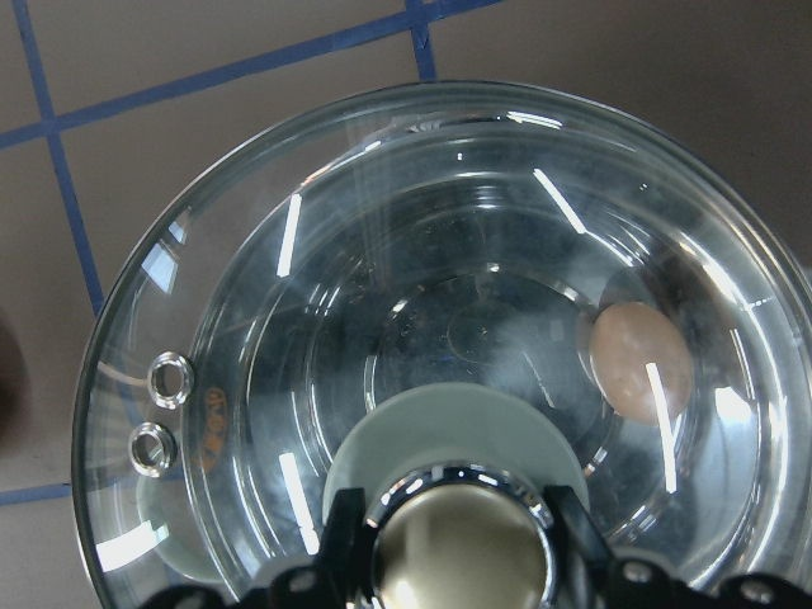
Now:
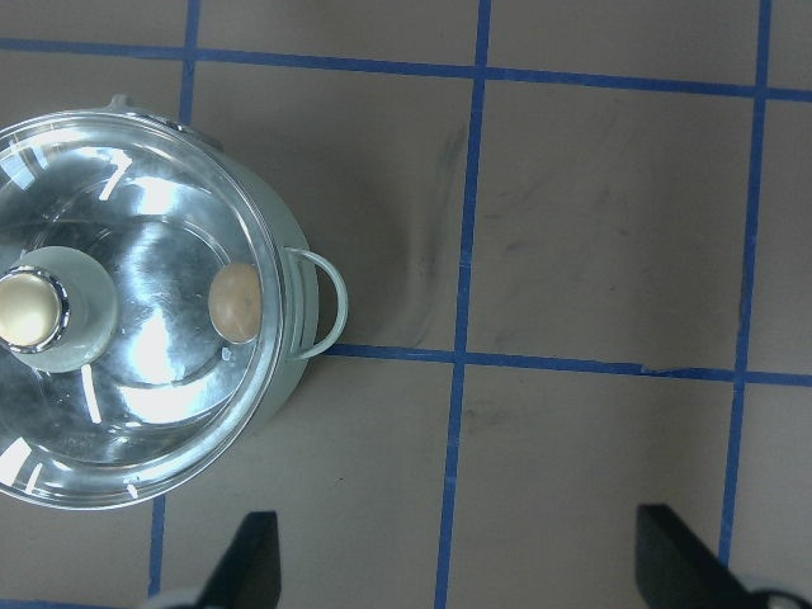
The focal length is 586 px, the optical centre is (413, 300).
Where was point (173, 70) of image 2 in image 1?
[401, 48]
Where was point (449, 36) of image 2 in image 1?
out of view
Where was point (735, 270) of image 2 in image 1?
out of view
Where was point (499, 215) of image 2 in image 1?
out of view
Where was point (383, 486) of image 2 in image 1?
out of view
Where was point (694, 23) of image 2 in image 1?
out of view
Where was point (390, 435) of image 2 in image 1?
out of view
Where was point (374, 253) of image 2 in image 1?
[775, 225]
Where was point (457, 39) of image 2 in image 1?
out of view
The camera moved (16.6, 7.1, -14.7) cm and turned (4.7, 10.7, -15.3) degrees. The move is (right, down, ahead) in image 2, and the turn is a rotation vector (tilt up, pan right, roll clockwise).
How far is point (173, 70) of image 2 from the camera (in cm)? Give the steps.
Match in image 1: (401, 48)
Lens distortion: small
Without the rotation = (401, 48) rotated by (-4.7, -10.7, 15.3) degrees = (353, 92)
Parallax in x = 353 − 173 = 180 px
Pixels from centre = 353 − 413 = -60 px
Depth = (focal length × move right − pixels from centre × move ahead) / parallax = (586 × 16.6 − (-60) × (-14.7)) / 180 = (9727.6 − 882) / 180 = 8845.6 / 180 = 49.1 cm
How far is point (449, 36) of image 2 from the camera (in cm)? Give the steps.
Match in image 1: out of view, so can't triangulate
Depth ≈ 48.8 cm
